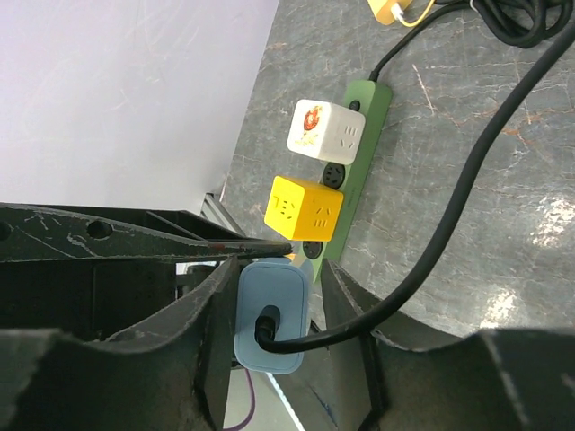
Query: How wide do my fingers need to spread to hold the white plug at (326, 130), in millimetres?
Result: Roughly 76 millimetres.
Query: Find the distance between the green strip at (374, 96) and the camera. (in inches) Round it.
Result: I'd estimate 15 inches.
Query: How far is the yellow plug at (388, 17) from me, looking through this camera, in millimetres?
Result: 389 millimetres from the camera.
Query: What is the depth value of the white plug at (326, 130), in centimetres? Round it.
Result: 35 centimetres from the camera.
